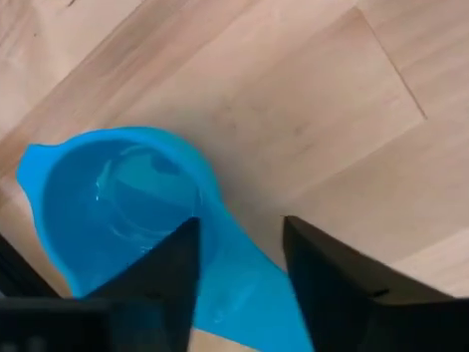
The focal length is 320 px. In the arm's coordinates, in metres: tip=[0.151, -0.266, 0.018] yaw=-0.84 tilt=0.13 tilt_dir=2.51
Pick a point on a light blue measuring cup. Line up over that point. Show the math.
Light blue measuring cup: pixel (123, 201)
Where the gripper would land: (243, 193)
Offset right in the picture ≈ -0.049 m
Offset up in the picture ≈ -0.001 m
Picture right, in the arm's axes = (cos(yaw), sin(yaw)) = (cos(-0.84), sin(-0.84)) = (0.667, -0.745)
Picture up, in the arm's axes = (-sin(yaw), cos(yaw)) = (0.745, 0.667)
Move = offset right × picture right + offset up × picture up = -0.049 × (0.667, -0.745) + (-0.001) × (0.745, 0.667) = (-0.033, 0.036) m
Goal = tip + move = (0.151, -0.266) + (-0.033, 0.036) = (0.118, -0.230) m
Length of the move = √((-0.033)² + 0.036²) = 0.049 m
Lined up already (within 0.02 m)? 0.049 ≥ 0.02, so no
